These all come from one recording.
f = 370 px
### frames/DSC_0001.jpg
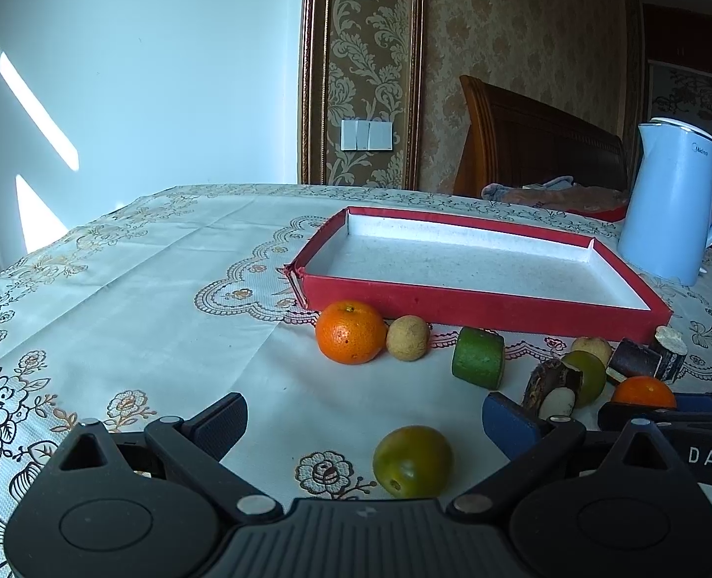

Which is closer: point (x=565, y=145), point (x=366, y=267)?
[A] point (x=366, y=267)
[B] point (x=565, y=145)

[A] point (x=366, y=267)

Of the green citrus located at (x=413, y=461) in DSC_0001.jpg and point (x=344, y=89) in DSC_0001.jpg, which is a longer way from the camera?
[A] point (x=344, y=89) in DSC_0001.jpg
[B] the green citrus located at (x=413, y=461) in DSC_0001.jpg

[A] point (x=344, y=89) in DSC_0001.jpg

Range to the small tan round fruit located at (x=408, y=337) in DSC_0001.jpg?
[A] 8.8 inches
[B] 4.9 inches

[A] 8.8 inches

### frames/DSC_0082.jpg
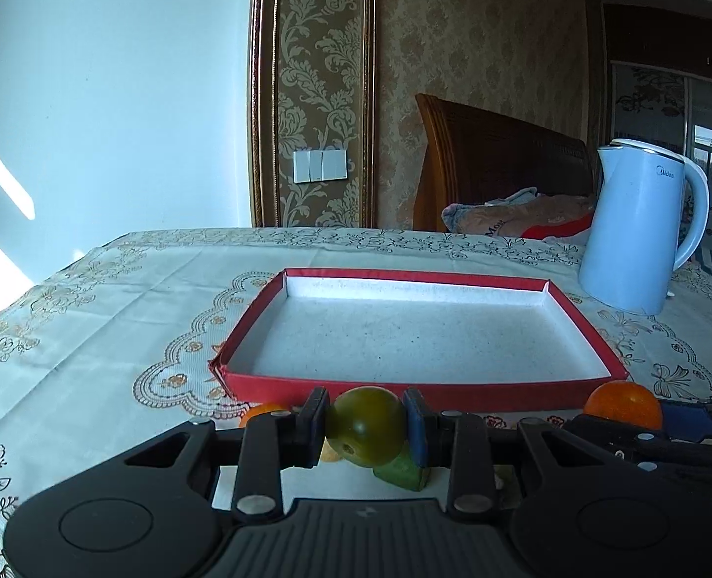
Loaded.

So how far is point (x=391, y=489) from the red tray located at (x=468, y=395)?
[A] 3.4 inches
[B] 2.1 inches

[A] 3.4 inches

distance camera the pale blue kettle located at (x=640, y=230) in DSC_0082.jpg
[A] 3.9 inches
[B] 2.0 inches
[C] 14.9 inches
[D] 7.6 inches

[C] 14.9 inches

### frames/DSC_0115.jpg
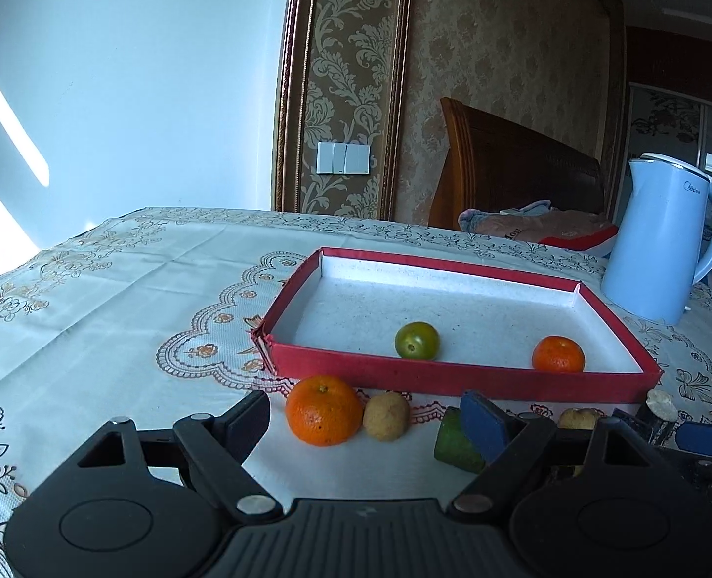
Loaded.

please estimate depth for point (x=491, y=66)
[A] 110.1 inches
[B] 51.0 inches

[B] 51.0 inches

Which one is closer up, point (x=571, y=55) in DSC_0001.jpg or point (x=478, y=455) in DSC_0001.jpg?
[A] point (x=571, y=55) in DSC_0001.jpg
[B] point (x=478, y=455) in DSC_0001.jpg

[B] point (x=478, y=455) in DSC_0001.jpg

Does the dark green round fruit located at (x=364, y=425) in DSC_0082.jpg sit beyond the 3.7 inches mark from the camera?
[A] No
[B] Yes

[B] Yes

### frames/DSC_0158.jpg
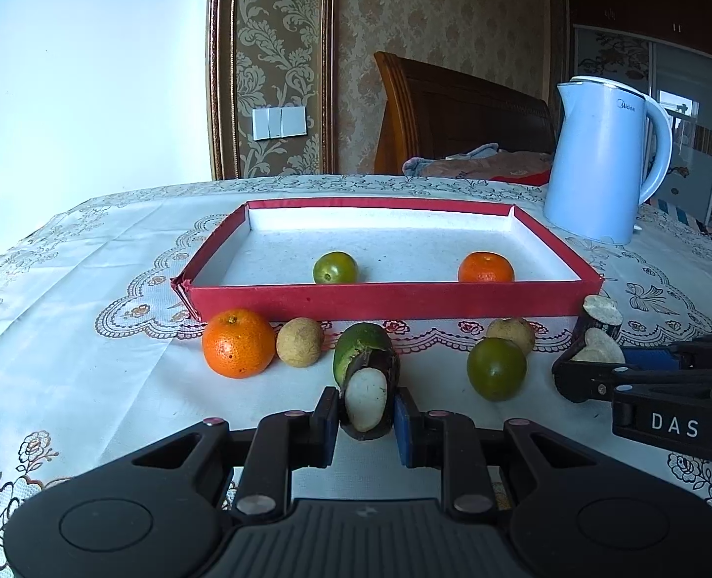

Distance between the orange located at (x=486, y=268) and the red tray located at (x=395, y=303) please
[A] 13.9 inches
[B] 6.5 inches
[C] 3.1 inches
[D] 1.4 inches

[C] 3.1 inches

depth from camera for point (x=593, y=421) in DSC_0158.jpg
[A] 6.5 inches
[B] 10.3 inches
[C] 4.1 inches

[A] 6.5 inches

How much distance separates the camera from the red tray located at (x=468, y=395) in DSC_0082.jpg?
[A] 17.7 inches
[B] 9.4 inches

[B] 9.4 inches

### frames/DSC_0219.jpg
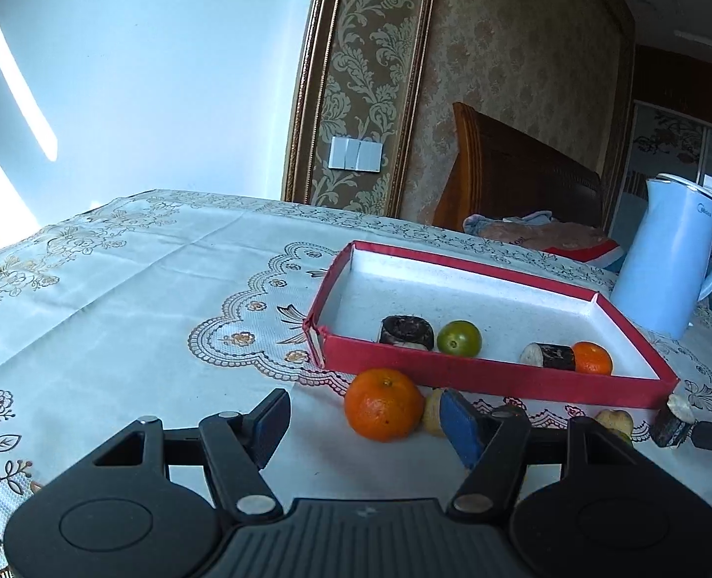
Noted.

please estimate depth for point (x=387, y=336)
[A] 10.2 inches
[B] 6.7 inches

[A] 10.2 inches

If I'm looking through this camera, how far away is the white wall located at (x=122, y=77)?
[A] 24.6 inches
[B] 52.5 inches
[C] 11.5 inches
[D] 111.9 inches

[A] 24.6 inches

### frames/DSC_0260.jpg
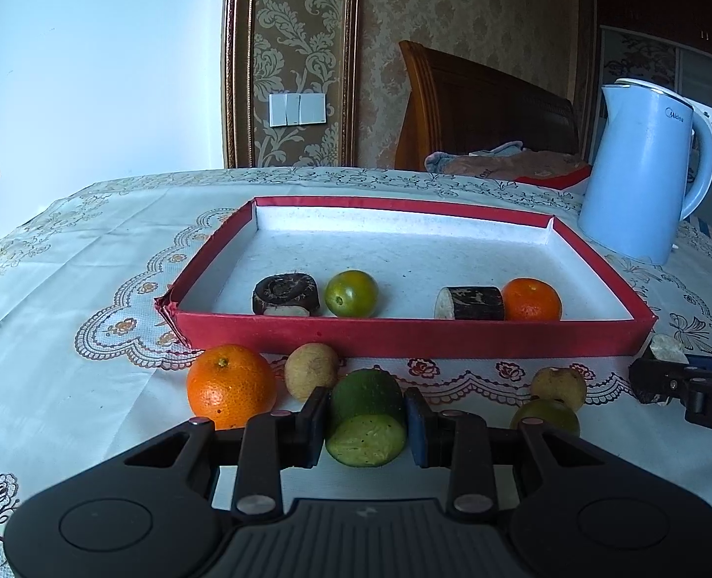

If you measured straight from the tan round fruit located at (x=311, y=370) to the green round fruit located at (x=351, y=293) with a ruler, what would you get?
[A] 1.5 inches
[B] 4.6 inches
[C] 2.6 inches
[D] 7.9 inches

[C] 2.6 inches

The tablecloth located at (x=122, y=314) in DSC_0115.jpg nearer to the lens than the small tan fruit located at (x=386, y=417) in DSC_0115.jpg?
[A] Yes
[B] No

[B] No

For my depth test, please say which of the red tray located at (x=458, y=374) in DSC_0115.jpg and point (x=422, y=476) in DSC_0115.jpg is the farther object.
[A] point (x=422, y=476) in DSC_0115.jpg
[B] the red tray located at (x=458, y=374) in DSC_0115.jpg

[B] the red tray located at (x=458, y=374) in DSC_0115.jpg

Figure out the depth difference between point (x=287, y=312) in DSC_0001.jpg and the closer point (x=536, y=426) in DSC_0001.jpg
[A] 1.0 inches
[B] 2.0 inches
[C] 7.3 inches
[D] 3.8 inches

[C] 7.3 inches

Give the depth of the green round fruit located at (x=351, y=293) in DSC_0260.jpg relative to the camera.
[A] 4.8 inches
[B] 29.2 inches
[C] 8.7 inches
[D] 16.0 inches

[C] 8.7 inches

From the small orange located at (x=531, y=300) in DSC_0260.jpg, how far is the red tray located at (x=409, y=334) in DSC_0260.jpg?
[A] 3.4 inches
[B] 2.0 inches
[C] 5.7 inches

[A] 3.4 inches

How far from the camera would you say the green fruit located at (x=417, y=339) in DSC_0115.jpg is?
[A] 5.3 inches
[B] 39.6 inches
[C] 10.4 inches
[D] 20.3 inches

[C] 10.4 inches

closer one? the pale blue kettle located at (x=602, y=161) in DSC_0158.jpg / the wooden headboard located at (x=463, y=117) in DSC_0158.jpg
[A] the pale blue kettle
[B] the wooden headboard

[A] the pale blue kettle

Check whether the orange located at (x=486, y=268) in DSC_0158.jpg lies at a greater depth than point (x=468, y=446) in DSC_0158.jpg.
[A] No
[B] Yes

[B] Yes

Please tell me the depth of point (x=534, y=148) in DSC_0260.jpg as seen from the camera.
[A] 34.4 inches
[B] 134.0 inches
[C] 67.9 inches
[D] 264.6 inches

[C] 67.9 inches

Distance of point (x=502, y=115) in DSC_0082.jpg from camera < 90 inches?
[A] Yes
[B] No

[A] Yes

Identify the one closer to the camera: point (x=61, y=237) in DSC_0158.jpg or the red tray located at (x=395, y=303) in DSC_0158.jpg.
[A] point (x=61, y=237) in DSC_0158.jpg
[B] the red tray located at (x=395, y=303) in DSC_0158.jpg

[B] the red tray located at (x=395, y=303) in DSC_0158.jpg

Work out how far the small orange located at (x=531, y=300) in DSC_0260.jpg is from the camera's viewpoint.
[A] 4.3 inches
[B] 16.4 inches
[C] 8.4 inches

[C] 8.4 inches

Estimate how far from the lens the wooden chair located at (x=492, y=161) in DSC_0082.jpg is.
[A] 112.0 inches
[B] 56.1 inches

[B] 56.1 inches

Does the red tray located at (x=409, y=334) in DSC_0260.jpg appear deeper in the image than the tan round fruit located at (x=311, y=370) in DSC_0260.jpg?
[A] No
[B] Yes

[B] Yes

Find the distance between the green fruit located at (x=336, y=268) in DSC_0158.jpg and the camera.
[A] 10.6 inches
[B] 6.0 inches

[A] 10.6 inches

